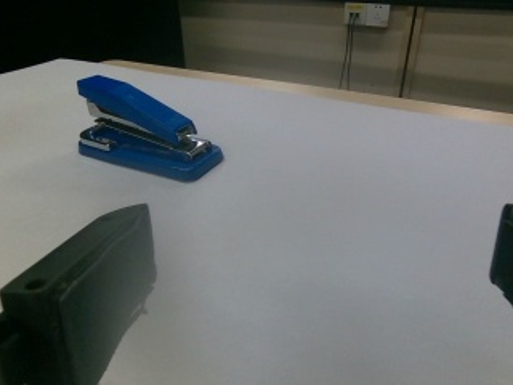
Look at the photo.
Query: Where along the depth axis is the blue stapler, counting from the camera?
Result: 0.290 meters
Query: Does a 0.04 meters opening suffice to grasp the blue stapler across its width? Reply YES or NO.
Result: NO
